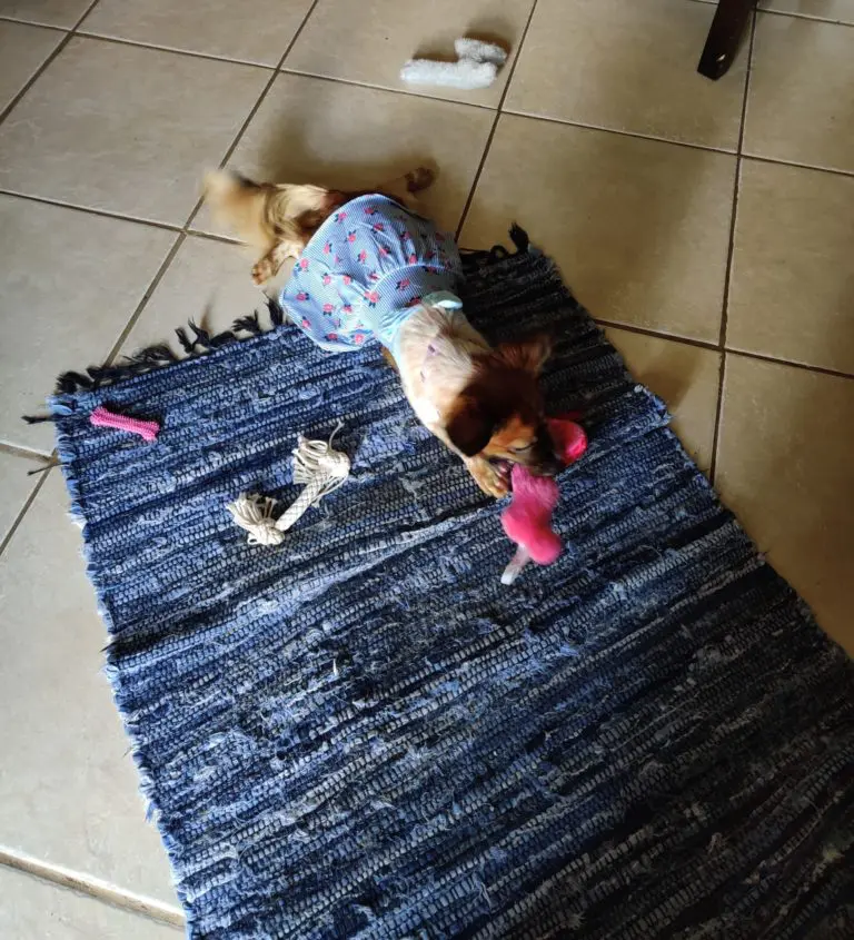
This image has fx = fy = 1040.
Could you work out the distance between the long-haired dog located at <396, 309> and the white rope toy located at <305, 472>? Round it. Roughly 0.2 m
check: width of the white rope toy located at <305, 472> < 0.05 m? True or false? False
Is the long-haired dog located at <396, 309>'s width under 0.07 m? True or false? False
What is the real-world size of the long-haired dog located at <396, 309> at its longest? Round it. Roughly 0.5 m
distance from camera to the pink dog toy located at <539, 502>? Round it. Roughly 1.2 m
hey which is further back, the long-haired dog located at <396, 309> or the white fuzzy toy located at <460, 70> The white fuzzy toy
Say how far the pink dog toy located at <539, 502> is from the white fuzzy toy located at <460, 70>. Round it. Roughly 0.8 m
